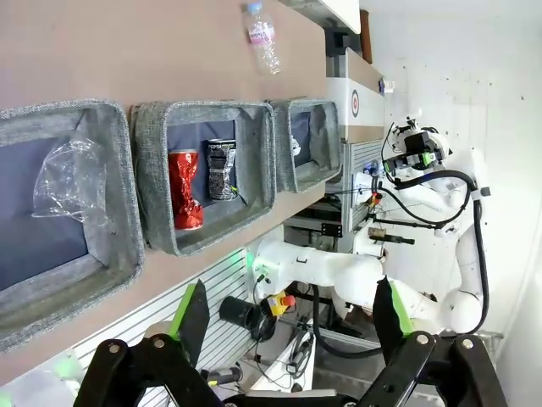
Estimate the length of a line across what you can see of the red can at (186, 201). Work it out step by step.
Physical size ≈ 12.1 cm
Edge pixels: (182, 150), (189, 229)
Size in the image = √((189 − 182)² + (229 − 150)²) = 79 px
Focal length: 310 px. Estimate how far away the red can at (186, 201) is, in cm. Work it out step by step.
Depth = focal length × physical size / size in the image = 310 × 12.1 / 79 = 47.5 cm
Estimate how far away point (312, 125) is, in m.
0.899
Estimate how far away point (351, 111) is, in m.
1.872
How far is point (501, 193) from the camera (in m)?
2.870
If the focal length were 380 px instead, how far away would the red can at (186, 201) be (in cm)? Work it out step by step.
Depth = focal length × physical size / size in the image = 380 × 12.1 / 79 = 58.2 cm
